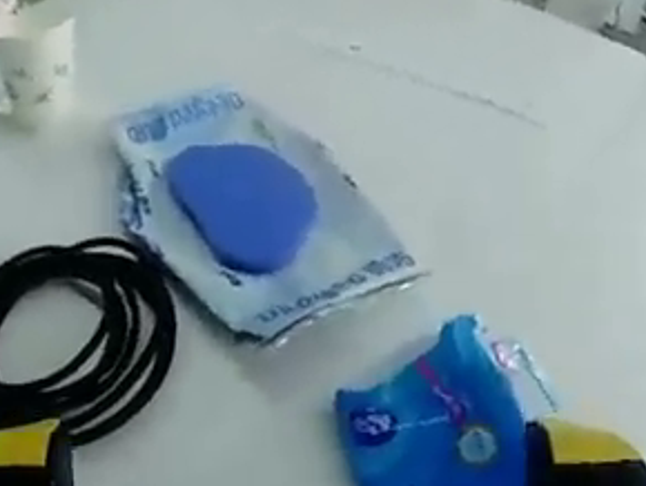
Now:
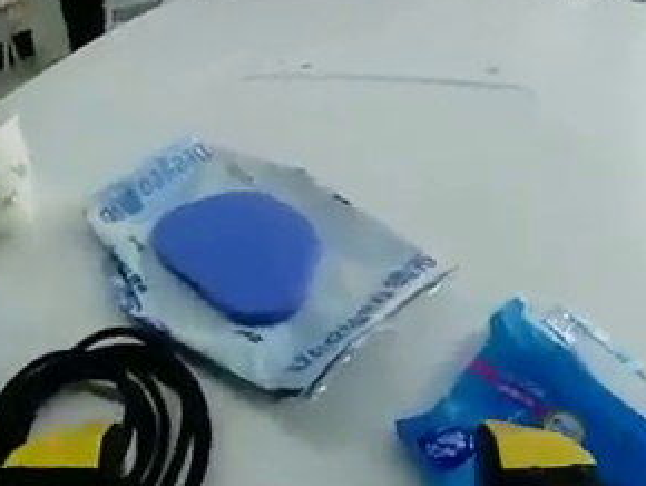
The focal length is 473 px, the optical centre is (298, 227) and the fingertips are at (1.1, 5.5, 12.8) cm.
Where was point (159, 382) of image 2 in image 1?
[140, 297]
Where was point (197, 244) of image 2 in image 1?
[207, 183]
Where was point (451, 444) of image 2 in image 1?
[377, 424]
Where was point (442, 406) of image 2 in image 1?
[379, 390]
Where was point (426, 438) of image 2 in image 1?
[357, 412]
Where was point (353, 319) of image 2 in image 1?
[325, 291]
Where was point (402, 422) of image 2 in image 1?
[342, 393]
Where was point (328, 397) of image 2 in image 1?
[284, 352]
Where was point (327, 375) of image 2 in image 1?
[288, 332]
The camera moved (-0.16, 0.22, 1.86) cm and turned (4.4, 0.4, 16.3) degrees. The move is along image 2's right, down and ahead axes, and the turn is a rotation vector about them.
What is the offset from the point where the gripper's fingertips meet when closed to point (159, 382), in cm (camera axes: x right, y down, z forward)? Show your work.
In image 1: (140, 297)
Lens distortion: too large to triangulate
Depth ≈ 20.2 cm
Right of the camera ≈ -6.4 cm
Down from the camera ≈ 7.1 cm
Offset = (right, down, depth) - fingertips = (-6.4, 7.1, 20.2) - (1.1, 5.5, 12.8) = (-7.5, 1.6, 7.4) cm
Would the fingertips close on that exact spot? no
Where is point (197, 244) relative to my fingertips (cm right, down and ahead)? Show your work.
In image 1: (207, 183)
Lens distortion: small
Without the rotation = (207, 183) rotated by (-4.4, -0.4, -16.3) degrees = (200, 247)
Parallax in x = 200 - 197 = 3 px, too small to triangulate
Depth ≈ 25.9 cm
Right of the camera ≈ -5.7 cm
Down from the camera ≈ 0.9 cm
Offset = (right, down, depth) - fingertips = (-5.7, 0.9, 25.9) - (1.1, 5.5, 12.8) = (-6.8, -4.6, 13.1) cm
Would the fingertips close on that exact spot? no
